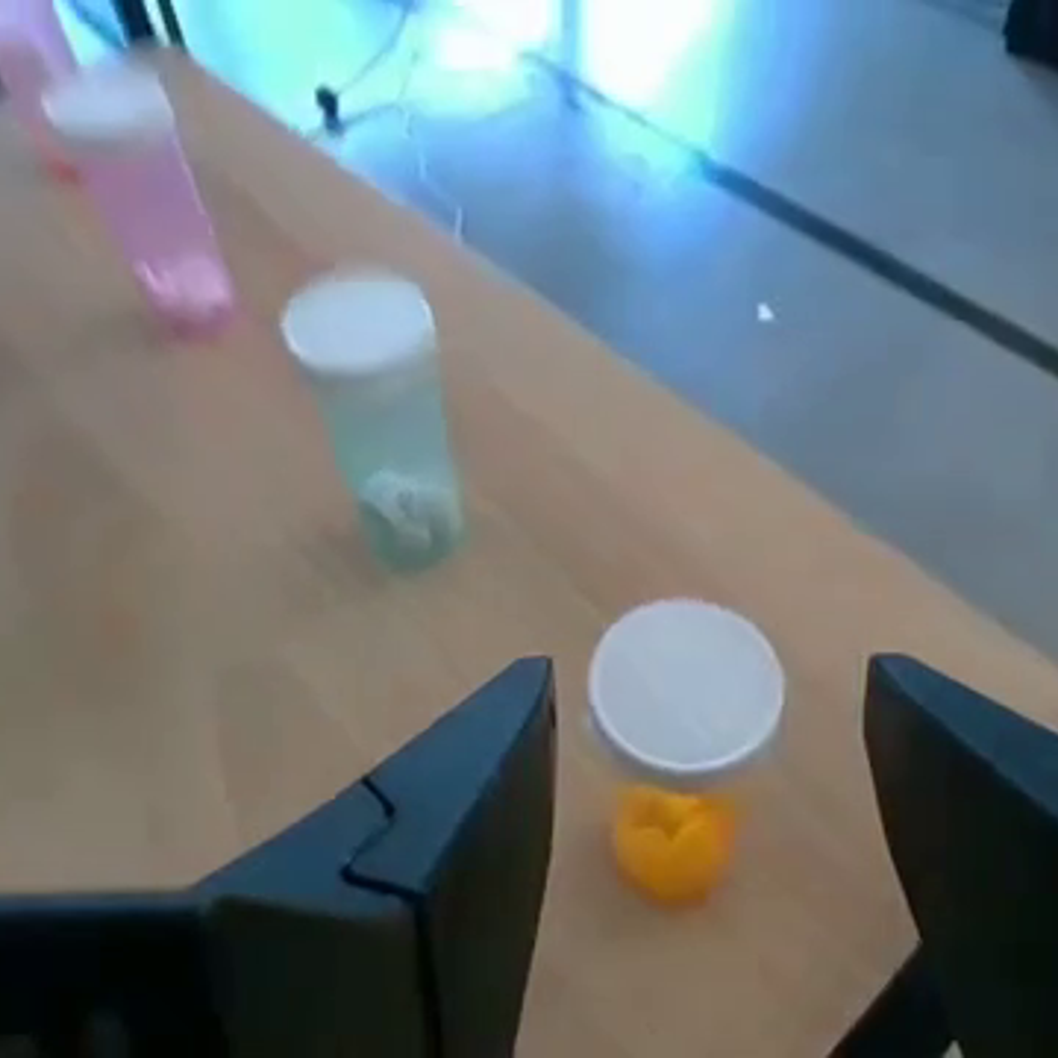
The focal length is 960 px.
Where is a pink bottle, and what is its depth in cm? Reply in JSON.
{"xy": [110, 107], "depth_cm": 21.7}
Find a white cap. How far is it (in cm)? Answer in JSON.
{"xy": [360, 318], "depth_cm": 17.2}
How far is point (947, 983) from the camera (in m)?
0.086
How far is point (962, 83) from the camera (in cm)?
231.4
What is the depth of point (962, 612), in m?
0.212
